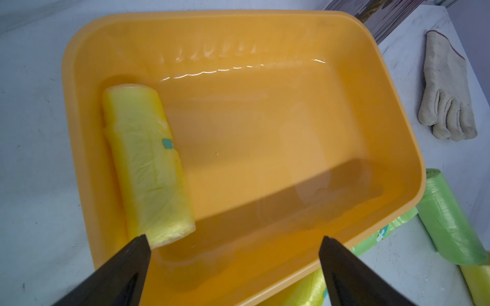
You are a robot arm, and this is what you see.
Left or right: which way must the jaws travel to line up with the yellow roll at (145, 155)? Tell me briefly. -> I'd say left.
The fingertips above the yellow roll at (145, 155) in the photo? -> No.
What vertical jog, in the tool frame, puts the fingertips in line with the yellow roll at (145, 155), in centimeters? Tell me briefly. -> Shift 1.7 centimeters up to line up.
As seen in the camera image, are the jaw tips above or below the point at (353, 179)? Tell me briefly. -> The jaw tips appear below the point at (353, 179) in the camera image.
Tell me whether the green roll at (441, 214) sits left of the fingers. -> No
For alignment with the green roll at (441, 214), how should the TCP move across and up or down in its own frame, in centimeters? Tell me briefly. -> The gripper should go 30.3 centimeters right and 10.9 centimeters down.
